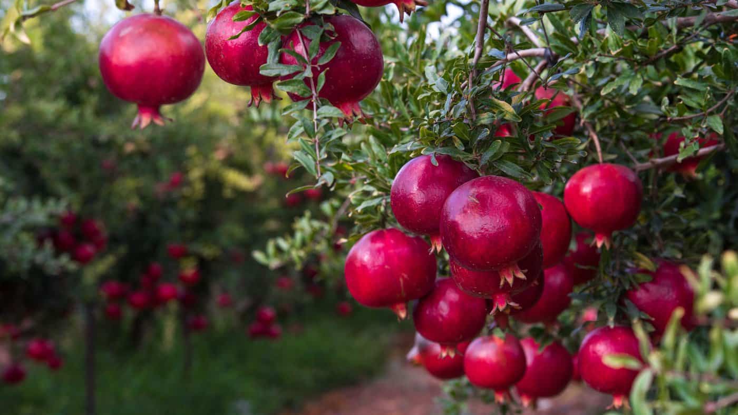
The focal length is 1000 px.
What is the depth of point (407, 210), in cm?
82.6
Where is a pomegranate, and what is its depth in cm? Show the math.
Pixel: (151, 63)
Edge pixels: (117, 23), (181, 100)
Apparent span = sqrt((181 - 117)^2 + (100 - 23)^2) = 100 px
Real span: about 9.0 cm
Distance from the camera = focal length * real span / apparent span = 1000 * 9.0 / 100 = 90.0 cm
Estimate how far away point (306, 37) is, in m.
0.792
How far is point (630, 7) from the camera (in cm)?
84.0
